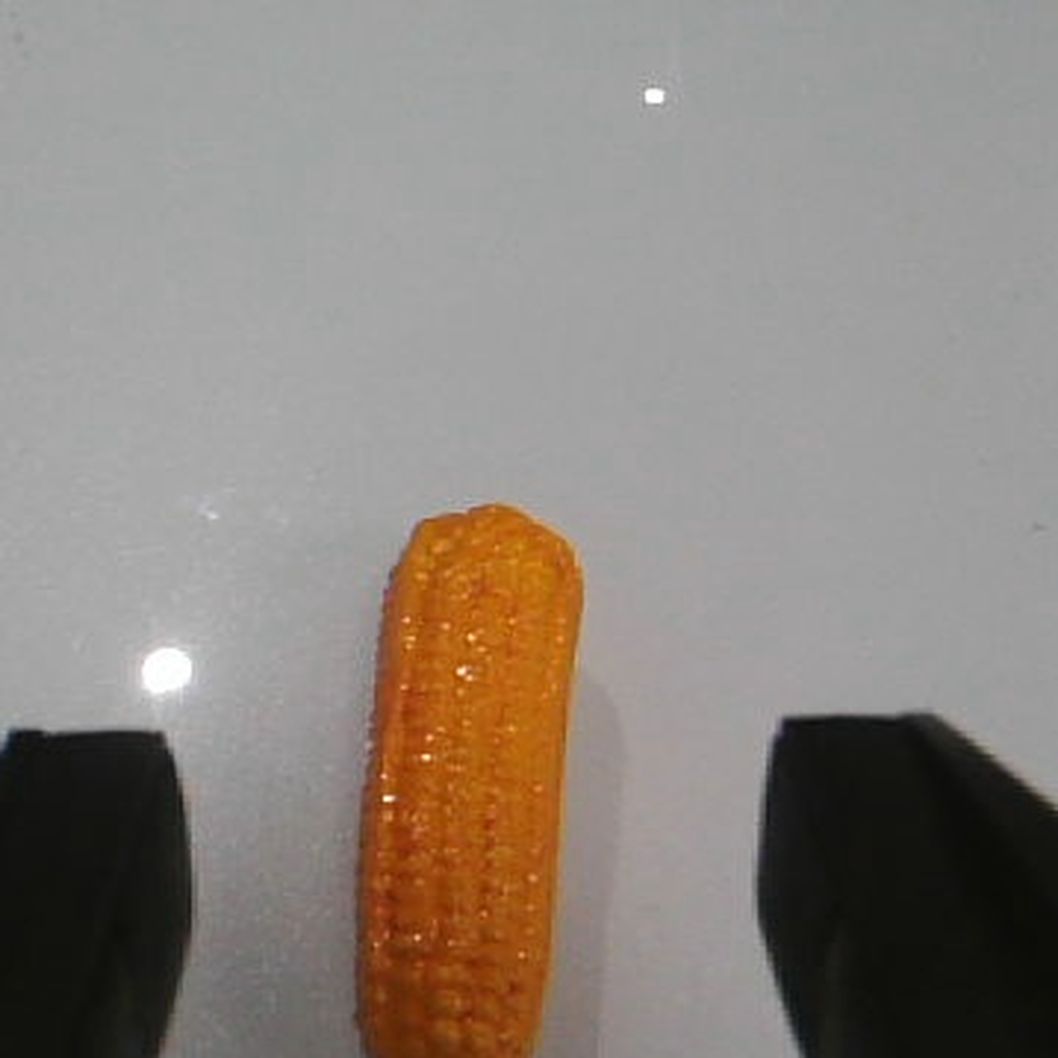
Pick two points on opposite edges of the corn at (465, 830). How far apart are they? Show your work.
True size ≈ 3.9 cm
Endpoints: (364, 822), (558, 839)
Size in pixels = √((558 − 364)² + (839 − 822)²) = 195 px
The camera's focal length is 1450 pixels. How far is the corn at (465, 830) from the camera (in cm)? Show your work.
Distance = focal length × true size ÷ size in pixels = 1450 × 3.9 ÷ 195 = 29.0 cm
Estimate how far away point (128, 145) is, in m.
0.480
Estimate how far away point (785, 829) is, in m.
0.106
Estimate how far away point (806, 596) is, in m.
0.366
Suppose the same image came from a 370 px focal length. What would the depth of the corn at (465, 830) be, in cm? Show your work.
Distance = focal length × true size ÷ size in pixels = 370 × 3.9 ÷ 195 = 7.4 cm
